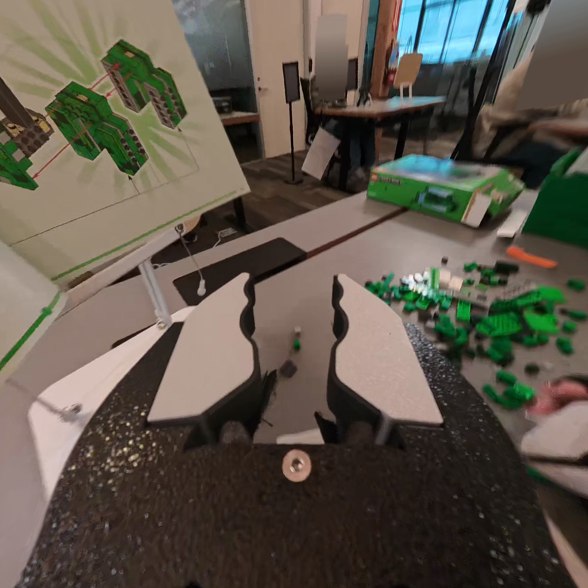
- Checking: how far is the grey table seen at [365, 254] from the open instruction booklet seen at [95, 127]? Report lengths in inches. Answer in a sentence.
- From the grey table seen at [365, 254] to the open instruction booklet seen at [95, 127] it is 17.2 inches.
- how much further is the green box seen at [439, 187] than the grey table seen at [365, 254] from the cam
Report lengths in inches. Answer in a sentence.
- From the viewpoint, the green box seen at [439, 187] is farther than the grey table seen at [365, 254] by approximately 3.0 inches.
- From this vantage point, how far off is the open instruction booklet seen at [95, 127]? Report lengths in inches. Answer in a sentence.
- The open instruction booklet seen at [95, 127] lies at roughly 7.3 inches from the camera.
